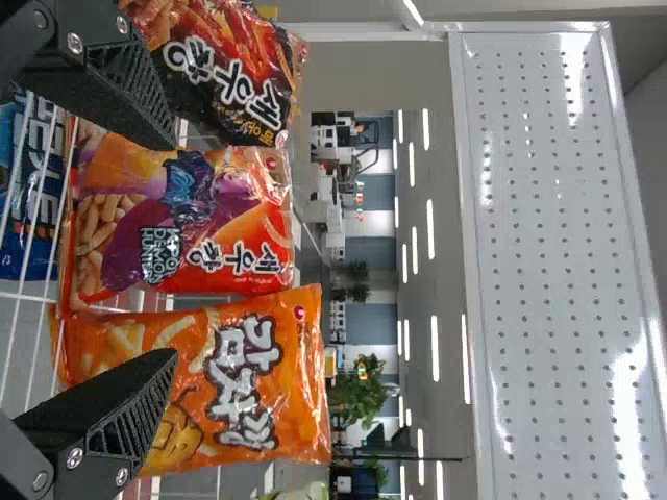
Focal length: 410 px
### What is the distance between the camera and the spot at [168, 181] (cm)? A rough figure will do.
It's 35 cm away.

### camera distance: the spot at [225, 346] less than the spot at [452, 254]?
yes

### Please tell me the depth of the spot at [597, 89] as seen from the camera. Answer in cm. A rough figure will do.
Estimated at 47 cm.

### Along the viewing direction, how far away is the spot at [145, 330] (cm)? A rough figure will do.
That's 33 cm.

